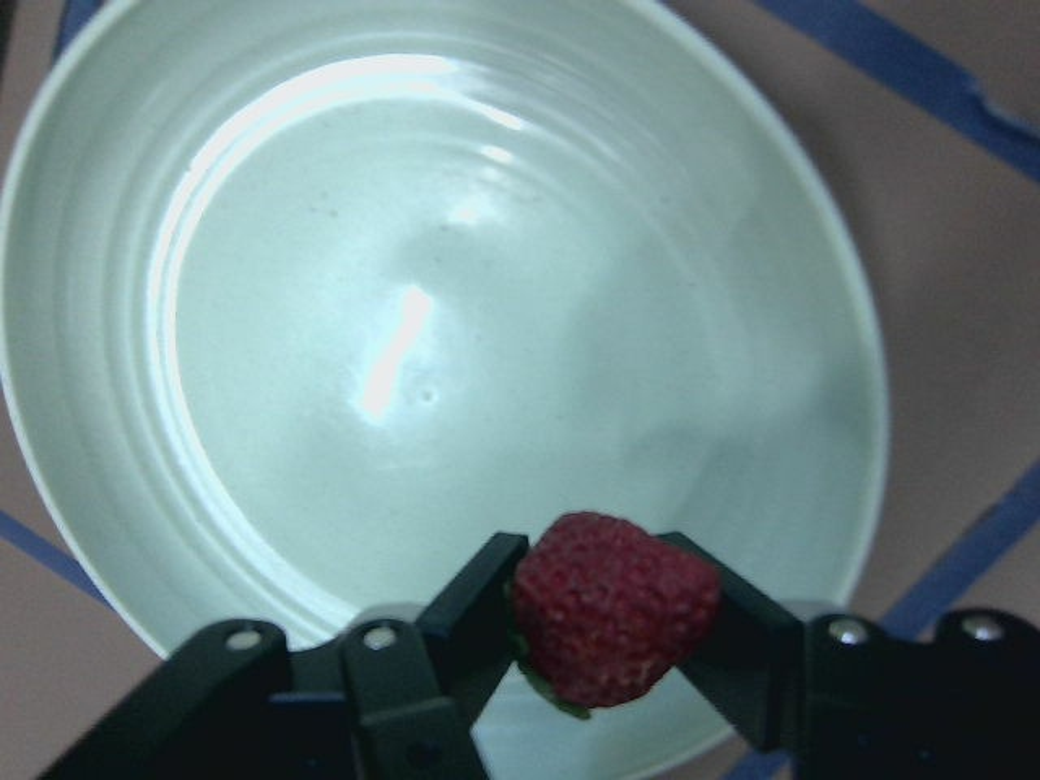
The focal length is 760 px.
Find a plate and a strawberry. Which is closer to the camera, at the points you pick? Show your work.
Plate: at (381, 285), depth ≈ 17.7 cm
Strawberry: at (615, 605), depth ≈ 11.6 cm
Depths: 11.6 < 17.7
Closer to the camera: strawberry
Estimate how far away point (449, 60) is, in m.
0.153
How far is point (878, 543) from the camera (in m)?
0.178
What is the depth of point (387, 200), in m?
0.170
